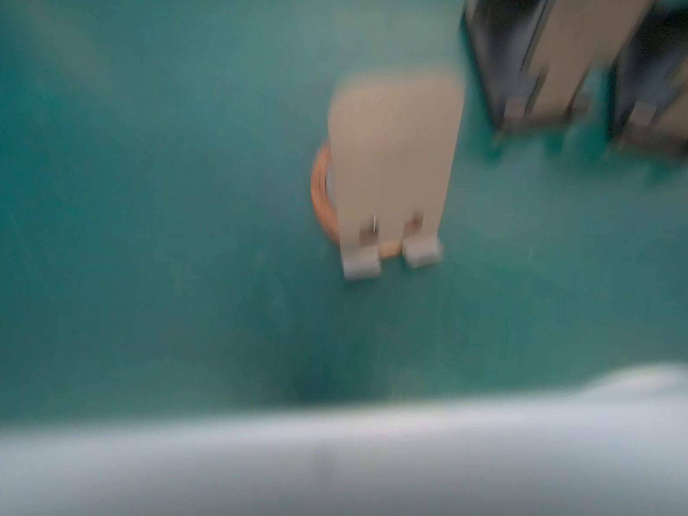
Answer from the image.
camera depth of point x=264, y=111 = 8.9 inches
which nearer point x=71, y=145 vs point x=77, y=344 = Point x=77, y=344
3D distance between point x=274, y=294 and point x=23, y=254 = 6.6 inches
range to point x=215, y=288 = 7.8 inches
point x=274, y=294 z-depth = 7.8 inches
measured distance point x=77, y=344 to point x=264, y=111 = 7.6 inches
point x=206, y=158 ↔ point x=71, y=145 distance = 3.7 inches
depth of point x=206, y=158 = 8.6 inches
